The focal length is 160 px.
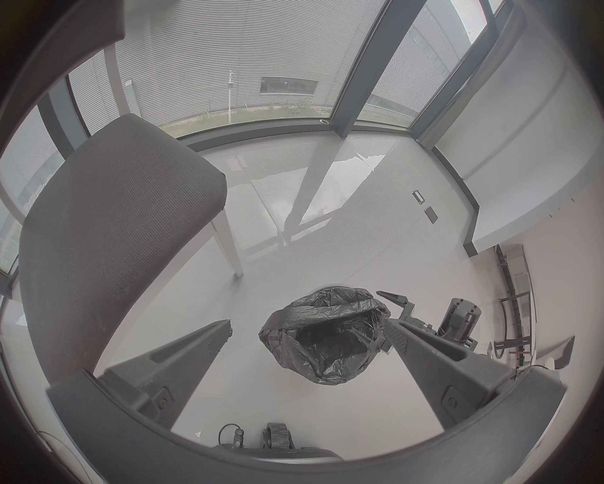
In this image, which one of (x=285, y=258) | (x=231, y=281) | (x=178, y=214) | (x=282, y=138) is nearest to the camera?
(x=178, y=214)

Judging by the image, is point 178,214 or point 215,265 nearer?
point 178,214

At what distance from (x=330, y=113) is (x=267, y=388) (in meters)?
1.570

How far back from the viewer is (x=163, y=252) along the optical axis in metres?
0.122

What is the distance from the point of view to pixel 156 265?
117mm

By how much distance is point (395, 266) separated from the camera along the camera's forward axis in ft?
2.427

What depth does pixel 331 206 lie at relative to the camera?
768 millimetres

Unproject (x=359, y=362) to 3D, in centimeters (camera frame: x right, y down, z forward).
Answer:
(12.8, 26.3, 29.9)

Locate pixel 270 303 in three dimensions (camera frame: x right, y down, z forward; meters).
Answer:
(-0.106, 0.206, 0.533)

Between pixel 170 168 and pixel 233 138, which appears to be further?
pixel 233 138

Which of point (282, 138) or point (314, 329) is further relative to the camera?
point (282, 138)

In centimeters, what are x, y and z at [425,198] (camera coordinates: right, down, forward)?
(100.0, -35.8, 109.9)

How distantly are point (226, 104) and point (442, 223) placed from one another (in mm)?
1655

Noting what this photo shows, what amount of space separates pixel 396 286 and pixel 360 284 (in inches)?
8.30

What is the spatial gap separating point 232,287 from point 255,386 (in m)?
0.342

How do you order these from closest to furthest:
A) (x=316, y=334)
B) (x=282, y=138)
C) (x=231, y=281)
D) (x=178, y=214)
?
1. (x=178, y=214)
2. (x=316, y=334)
3. (x=231, y=281)
4. (x=282, y=138)

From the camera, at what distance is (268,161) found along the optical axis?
0.778m

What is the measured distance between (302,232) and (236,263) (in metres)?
0.329

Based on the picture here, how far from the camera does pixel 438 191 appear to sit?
4.129ft

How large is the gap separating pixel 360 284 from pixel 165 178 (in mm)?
692

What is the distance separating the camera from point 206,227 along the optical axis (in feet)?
0.622

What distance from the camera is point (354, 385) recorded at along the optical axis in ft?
1.577

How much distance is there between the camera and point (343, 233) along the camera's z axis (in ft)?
2.392
